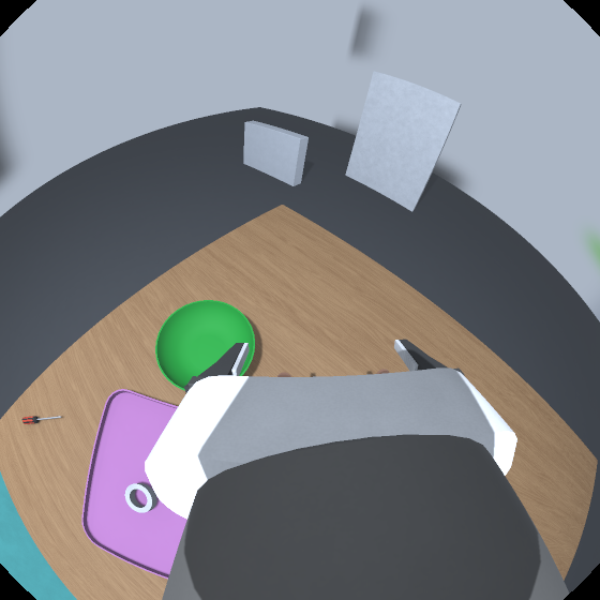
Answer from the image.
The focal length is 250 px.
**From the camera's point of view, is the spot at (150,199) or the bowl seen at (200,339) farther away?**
spot at (150,199)

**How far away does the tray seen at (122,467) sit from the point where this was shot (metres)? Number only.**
0.27

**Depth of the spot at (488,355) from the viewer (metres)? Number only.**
0.50

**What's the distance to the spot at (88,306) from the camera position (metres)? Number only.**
1.15

